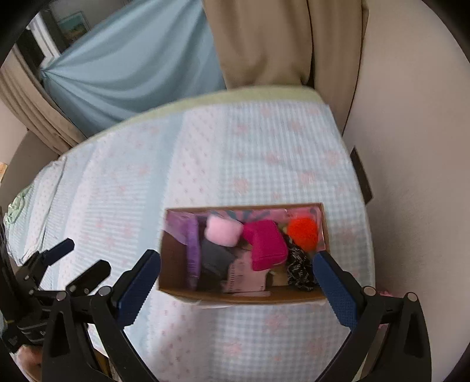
In the robot's view, is the pale pink fuzzy roll wider than 5 cm?
Yes.

Which direction, right or left, would a robot push the pale pink fuzzy roll to get it to the bright orange fluffy ball?
Right.

Could you check if the dark grey cloth @ (x=216, y=259) is to the left or right of the bright orange fluffy ball in this image?
Left.

